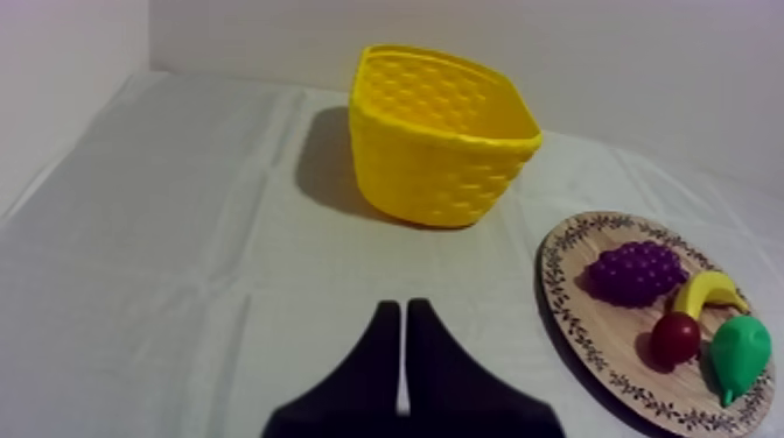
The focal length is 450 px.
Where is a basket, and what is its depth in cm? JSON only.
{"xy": [442, 135], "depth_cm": 37.4}
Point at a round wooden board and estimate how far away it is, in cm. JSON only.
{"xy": [667, 394], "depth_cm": 33.0}
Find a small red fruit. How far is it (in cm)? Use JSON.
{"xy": [676, 329], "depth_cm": 34.6}
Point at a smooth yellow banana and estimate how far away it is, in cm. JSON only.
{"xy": [712, 289], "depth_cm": 41.7}
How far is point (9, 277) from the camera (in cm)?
28.7
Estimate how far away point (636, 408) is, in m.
0.31
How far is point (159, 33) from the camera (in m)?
0.59
